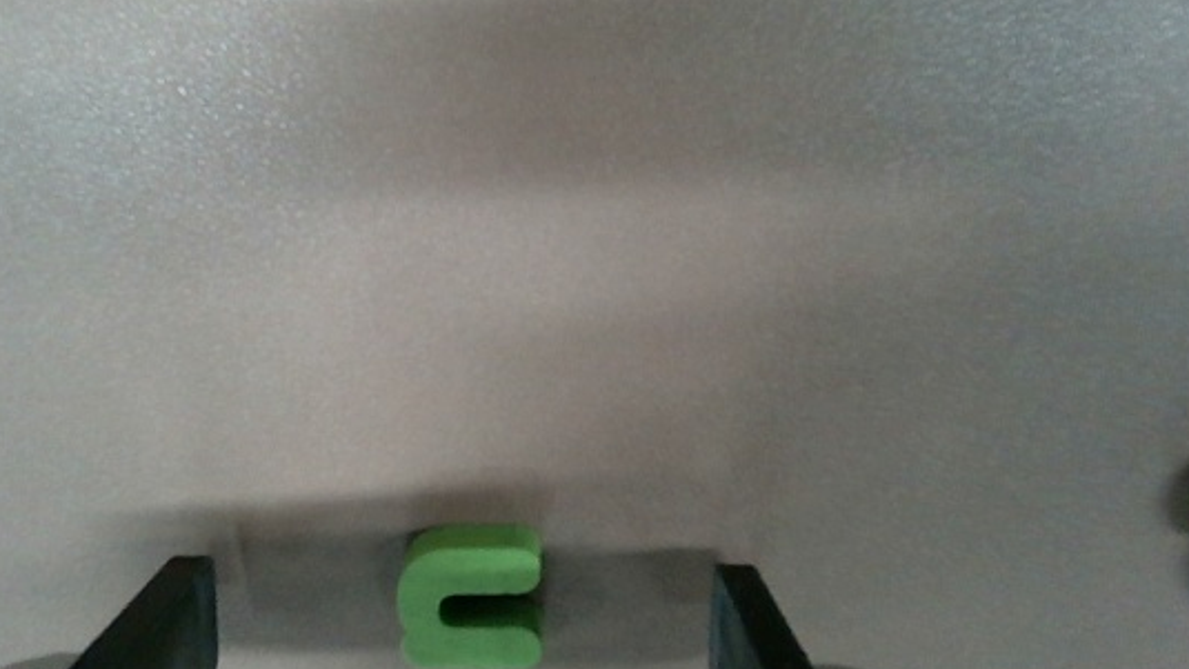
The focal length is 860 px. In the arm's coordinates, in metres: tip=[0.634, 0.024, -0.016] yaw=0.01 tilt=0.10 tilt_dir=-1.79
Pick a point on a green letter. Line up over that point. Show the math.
Green letter: pixel (465, 598)
Spot straight below the gripper: (463, 606)
Gap right in the image ≈ 0.002 m
Gap up in the image ≈ 0.009 m
Image right, in the arm's axes = (cos(yaw), sin(yaw)) = (cos(0.01), sin(0.01)) = (1.000, 0.010)
Image up, in the arm's axes = (-sin(yaw), cos(yaw)) = (-0.010, 1.000)
Move = gap right × image right + gap up × image up = 0.002 × (1.000, 0.010) + 0.009 × (-0.010, 1.000) = (0.002, 0.009) m
Goal = tip + move = (0.634, 0.024) + (0.002, 0.009) = (0.636, 0.033) m
Distance to move = √(0.002² + 0.009²) = 0.009 m
Lined up to begin with (within 0.02 m)? 0.009 < 0.02, so yes
